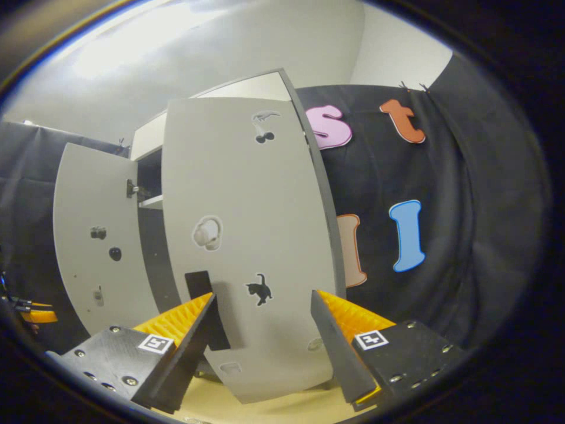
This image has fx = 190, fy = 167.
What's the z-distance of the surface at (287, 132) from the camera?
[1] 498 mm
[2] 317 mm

2

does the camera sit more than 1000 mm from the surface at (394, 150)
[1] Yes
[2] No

2

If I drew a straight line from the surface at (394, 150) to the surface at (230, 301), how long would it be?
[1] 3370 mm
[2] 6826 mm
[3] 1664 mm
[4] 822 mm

4

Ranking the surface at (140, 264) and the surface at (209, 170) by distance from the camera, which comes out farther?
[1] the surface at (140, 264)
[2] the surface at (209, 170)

1

